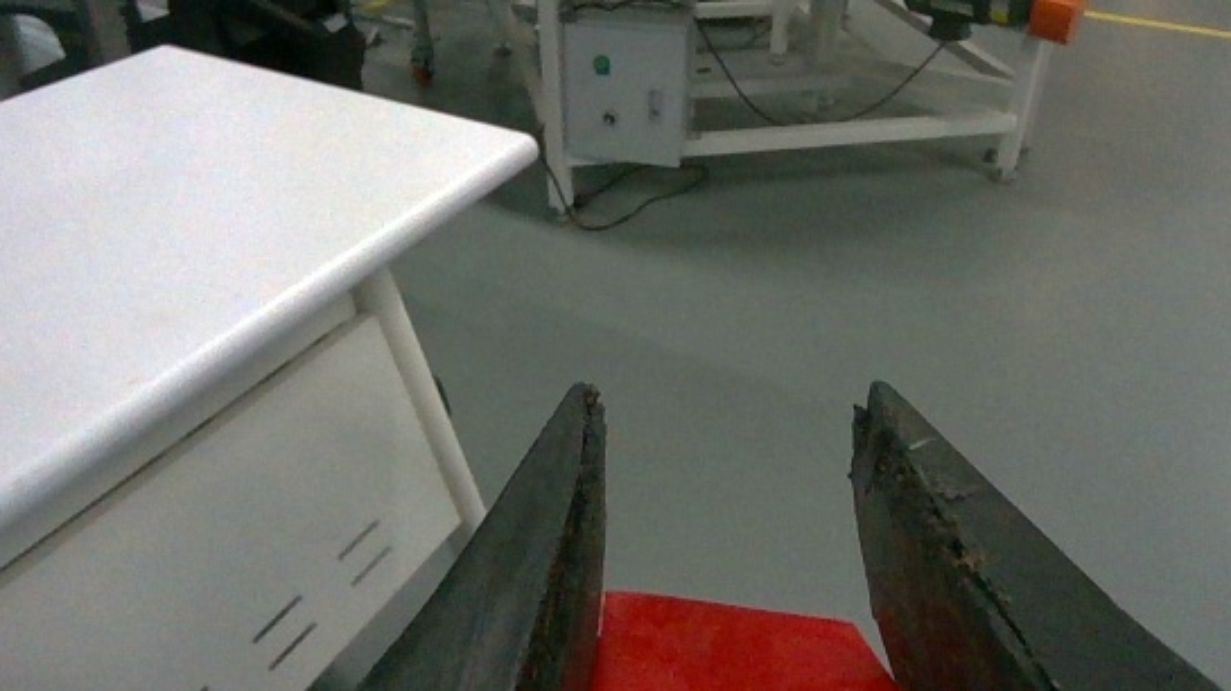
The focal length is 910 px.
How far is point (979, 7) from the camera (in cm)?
199.1
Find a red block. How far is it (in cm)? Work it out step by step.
Position in the image: (730, 687)
Edge pixels: (592, 672), (888, 672)
Size in the image = 888 - 592 = 296 px
Physical size ~ 2.6 cm
Depth = focal length * physical size / size in the image = 910 * 2.6 / 296 = 8.0 cm
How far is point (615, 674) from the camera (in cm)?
8.0
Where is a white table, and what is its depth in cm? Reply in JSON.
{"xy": [111, 235], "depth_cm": 63.3}
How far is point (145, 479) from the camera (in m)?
0.64
